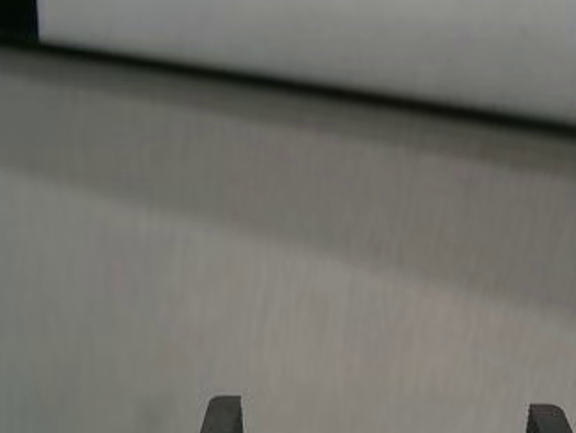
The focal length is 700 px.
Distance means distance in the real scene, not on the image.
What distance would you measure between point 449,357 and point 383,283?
0.072 metres

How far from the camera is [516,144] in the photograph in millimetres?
441

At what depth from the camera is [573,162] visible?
0.427m

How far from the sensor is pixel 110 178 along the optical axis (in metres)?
0.595

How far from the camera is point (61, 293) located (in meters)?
0.653

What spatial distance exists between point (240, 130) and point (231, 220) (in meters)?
0.072

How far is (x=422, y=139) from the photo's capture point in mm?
467

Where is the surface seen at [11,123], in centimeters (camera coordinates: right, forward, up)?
(-24.1, 63.1, 8.1)

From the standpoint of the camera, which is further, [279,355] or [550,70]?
[279,355]

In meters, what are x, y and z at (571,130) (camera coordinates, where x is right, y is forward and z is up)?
(0.168, 0.405, 0.051)

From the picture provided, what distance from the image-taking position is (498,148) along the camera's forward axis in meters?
0.446

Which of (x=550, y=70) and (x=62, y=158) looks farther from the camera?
(x=62, y=158)

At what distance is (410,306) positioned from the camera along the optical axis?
50.0 cm

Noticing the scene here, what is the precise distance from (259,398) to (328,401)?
0.203 ft

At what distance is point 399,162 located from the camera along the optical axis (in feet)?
1.570

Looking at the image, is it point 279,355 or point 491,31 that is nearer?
point 491,31

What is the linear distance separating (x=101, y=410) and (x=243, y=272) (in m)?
0.223

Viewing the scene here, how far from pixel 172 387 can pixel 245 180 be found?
207 mm

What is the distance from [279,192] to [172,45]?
0.431 feet

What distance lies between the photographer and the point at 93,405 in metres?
0.666

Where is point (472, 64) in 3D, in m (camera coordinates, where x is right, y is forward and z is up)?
(0.113, 0.425, 0.093)
